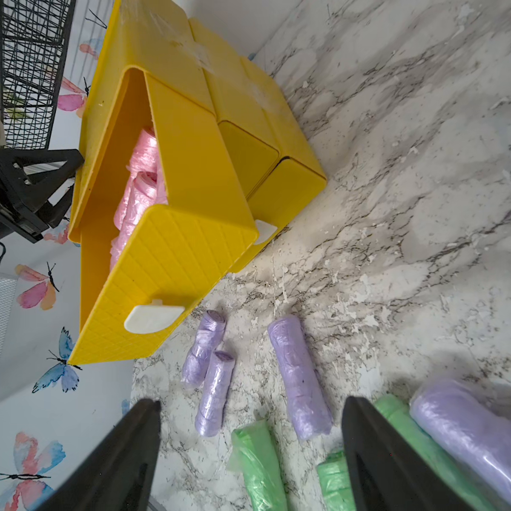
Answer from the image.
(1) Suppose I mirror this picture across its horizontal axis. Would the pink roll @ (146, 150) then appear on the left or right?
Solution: left
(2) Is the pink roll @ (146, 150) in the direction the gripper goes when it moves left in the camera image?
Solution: yes
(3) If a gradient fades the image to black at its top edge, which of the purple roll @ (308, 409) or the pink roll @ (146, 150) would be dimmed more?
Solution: the pink roll
